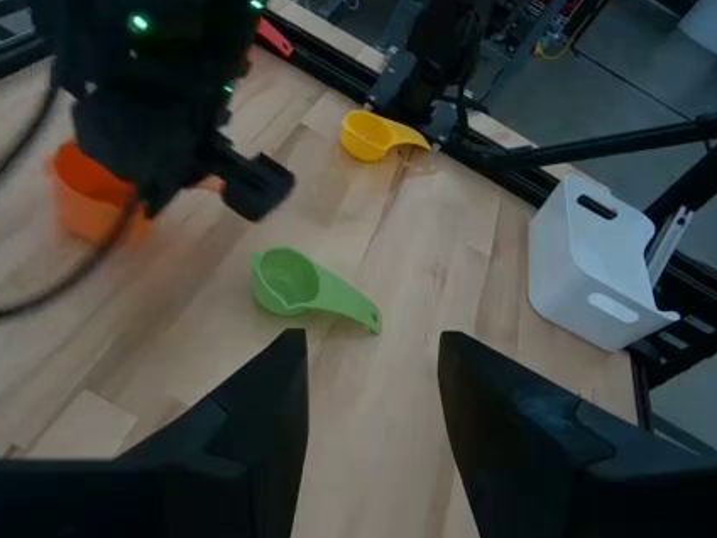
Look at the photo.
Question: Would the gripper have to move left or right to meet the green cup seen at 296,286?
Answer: The green cup seen at 296,286? left.

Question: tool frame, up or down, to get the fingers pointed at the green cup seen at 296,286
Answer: Move the gripper down.

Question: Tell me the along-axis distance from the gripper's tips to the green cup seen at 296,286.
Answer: The green cup seen at 296,286: 34.2 centimetres.

